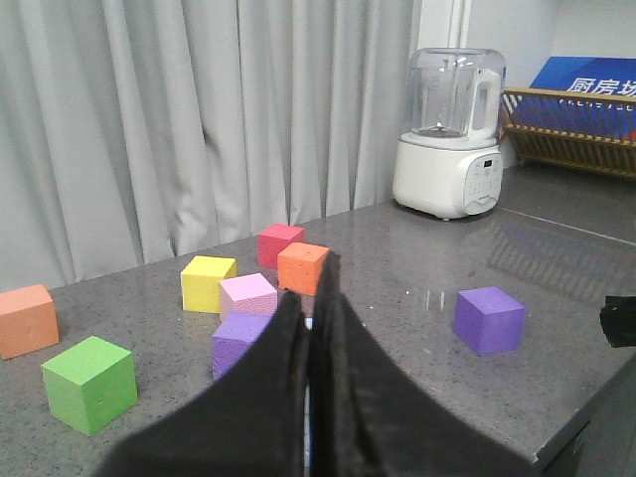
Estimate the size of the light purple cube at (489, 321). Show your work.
Physical span: about 8.5 cm
Edges: (489, 287), (489, 353)
Span in the image = 353 - 287 = 66 px
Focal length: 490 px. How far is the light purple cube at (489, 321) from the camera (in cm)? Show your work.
Depth = focal length * physical span / span in the image = 490 * 8.5 / 66 = 63.1 cm
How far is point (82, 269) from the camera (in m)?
0.78
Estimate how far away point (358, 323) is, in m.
0.10
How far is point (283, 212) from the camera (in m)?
1.02
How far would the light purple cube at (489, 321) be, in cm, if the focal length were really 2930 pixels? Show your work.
Depth = focal length * physical span / span in the image = 2930 * 8.5 / 66 = 377.3 cm
